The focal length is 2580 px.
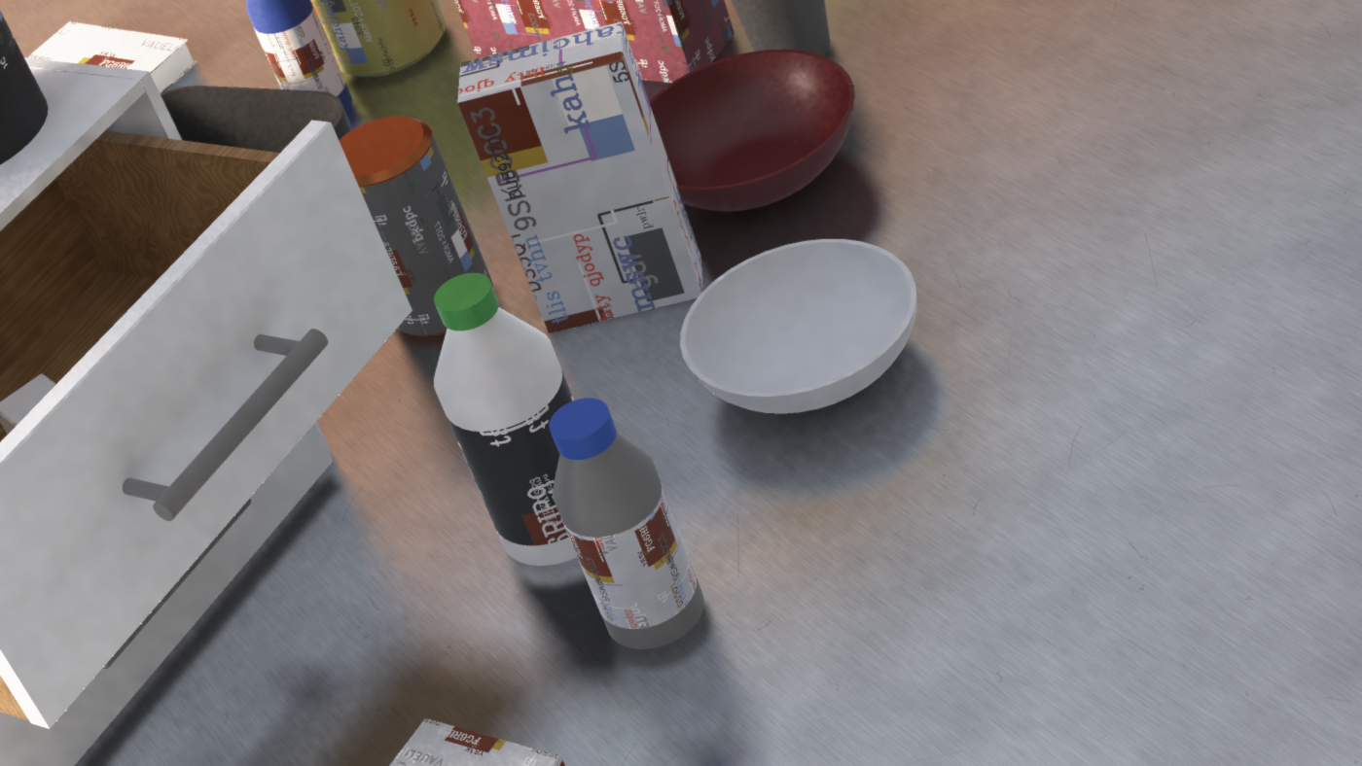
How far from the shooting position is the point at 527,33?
5.695 feet

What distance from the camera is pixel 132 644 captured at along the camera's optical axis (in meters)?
1.36

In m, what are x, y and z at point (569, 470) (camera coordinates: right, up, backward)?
(-0.054, -0.042, -1.242)

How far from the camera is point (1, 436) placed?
1343mm

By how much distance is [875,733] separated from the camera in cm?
121.5

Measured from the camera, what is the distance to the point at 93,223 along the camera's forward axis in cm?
141.1

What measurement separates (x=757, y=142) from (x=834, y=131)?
0.10m

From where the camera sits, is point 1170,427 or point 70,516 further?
point 1170,427

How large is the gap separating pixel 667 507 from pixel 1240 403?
300 mm

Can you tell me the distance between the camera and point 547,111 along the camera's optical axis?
142.7 cm

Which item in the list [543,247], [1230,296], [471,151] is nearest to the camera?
[1230,296]

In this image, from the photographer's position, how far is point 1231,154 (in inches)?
58.22

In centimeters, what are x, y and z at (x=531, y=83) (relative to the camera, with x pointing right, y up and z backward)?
(-8.2, 16.5, -141.6)

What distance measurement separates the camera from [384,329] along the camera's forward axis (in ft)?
4.31

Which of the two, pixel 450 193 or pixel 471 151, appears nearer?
pixel 450 193

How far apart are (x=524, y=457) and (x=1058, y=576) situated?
0.909 ft

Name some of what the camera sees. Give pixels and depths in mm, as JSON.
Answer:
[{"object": "bowl", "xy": [801, 325], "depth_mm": 1460}, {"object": "box", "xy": [582, 177], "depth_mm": 1455}]

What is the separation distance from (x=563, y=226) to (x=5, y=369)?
1.049ft
